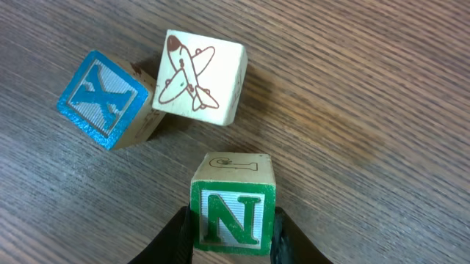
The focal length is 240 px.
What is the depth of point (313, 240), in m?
0.118
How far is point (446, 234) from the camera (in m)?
0.111
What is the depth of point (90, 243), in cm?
13.1
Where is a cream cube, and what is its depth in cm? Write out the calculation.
Position in the image: (204, 61)
Edge pixels: (191, 118), (209, 37)
Apparent size = sqrt((209 - 191)**2 + (118 - 37)**2) = 83 px
Actual size ~ 3.0 cm
Depth = focal length * actual size / apparent size = 240 * 3.0 / 83 = 8.7 cm
